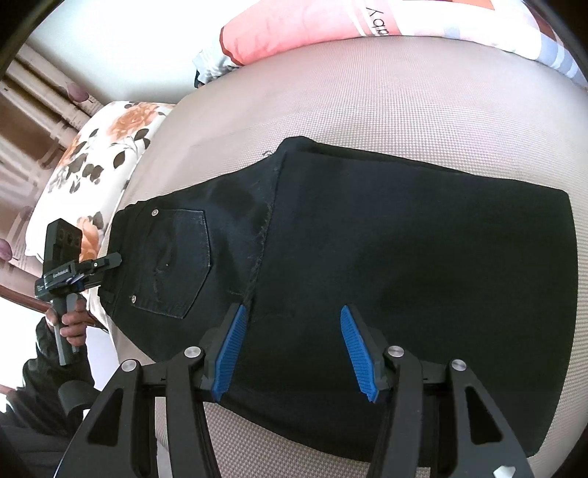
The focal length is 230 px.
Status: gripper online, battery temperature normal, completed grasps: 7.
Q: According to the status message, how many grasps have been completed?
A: The status message reports 7 completed grasps.
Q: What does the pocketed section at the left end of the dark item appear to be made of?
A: Dark denim or similar fabric
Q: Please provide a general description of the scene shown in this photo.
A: A large, dark piece of fabric with a pocketed section at its left end lies across a pale, beige-pink textured surface. Black gripper parts with blue tips reach in from the bottom edge, and a hand at the left holds another black device near the fabric. Patterned fabrics are visible along the top and at the upper left.
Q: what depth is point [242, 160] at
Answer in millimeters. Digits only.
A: 246
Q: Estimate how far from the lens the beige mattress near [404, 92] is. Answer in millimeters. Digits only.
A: 183
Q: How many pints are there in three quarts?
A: Six pints
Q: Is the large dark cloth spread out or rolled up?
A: The large dark cloth is mostly spread out.
